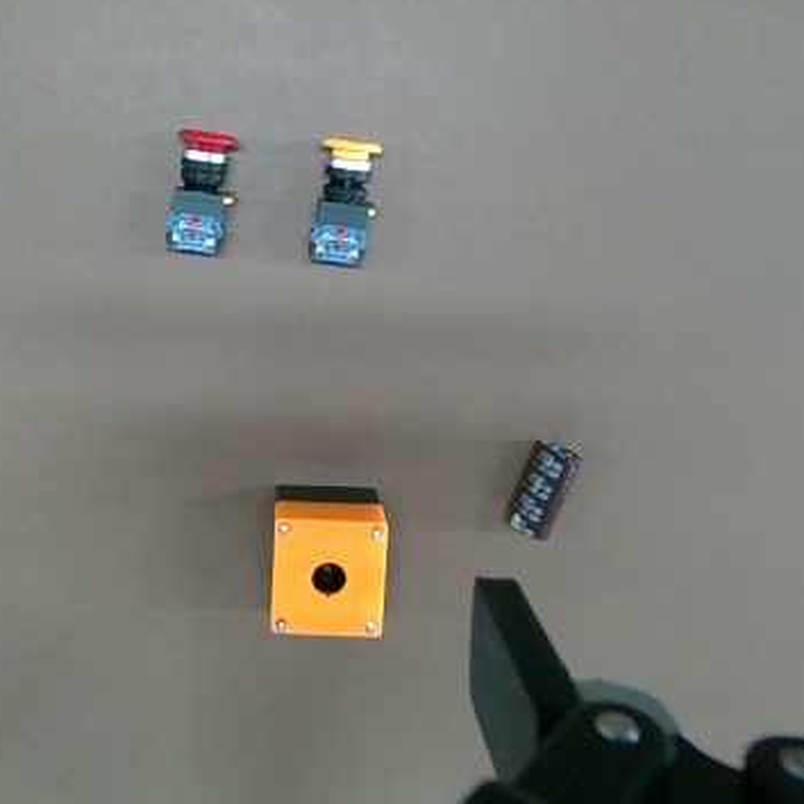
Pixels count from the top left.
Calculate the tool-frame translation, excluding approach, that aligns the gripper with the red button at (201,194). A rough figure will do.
4 cm to the left; 7 cm up

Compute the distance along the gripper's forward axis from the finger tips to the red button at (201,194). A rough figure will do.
41 cm

